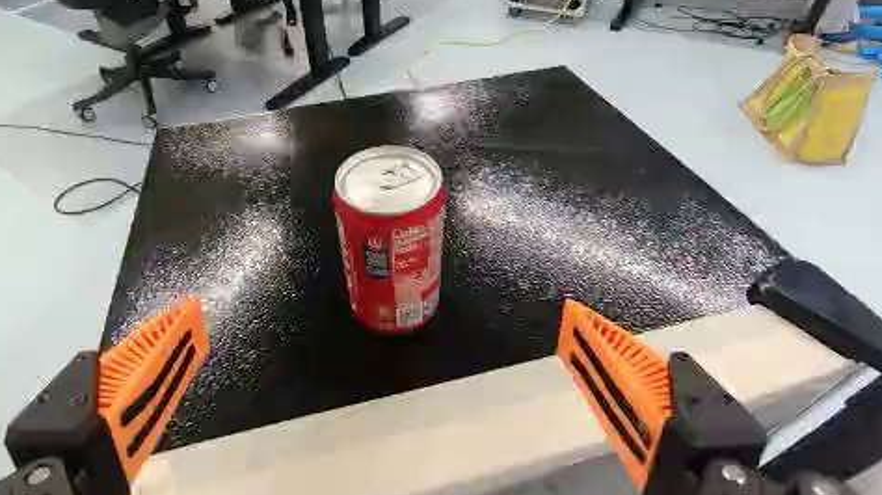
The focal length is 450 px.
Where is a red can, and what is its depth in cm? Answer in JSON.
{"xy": [391, 196], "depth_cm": 21.5}
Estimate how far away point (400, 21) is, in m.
2.73
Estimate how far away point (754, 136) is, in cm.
178.5
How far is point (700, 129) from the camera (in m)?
1.84
